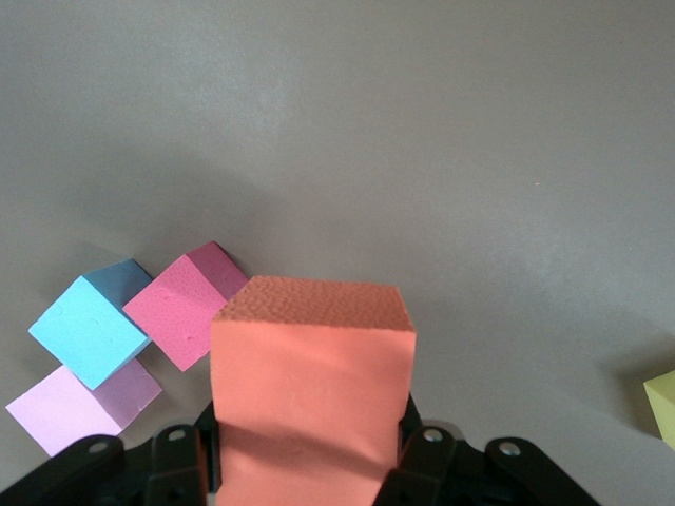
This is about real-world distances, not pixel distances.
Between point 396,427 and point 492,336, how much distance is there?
23.8 cm

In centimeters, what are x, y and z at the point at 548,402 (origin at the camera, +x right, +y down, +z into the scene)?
(17.7, 12.3, 34.5)

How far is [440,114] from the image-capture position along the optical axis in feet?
0.977

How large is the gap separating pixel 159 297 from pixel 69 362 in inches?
3.22

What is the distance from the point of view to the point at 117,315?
27.1 cm

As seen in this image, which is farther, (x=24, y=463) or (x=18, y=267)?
(x=24, y=463)

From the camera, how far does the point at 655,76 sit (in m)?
0.289

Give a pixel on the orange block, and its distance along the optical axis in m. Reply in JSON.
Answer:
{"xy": [309, 390], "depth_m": 0.116}

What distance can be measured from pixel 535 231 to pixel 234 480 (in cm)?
27.8

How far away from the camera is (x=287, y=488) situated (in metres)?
0.124

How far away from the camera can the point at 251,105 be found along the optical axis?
0.982 ft

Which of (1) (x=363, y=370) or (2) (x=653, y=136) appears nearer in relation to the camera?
(1) (x=363, y=370)

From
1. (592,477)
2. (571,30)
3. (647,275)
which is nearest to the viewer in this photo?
(571,30)

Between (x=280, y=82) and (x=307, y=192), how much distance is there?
0.266ft

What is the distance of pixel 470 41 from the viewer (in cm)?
28.7

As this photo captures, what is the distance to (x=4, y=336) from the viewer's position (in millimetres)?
343

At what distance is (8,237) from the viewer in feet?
1.064

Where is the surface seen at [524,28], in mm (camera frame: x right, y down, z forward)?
(129, -161, 285)
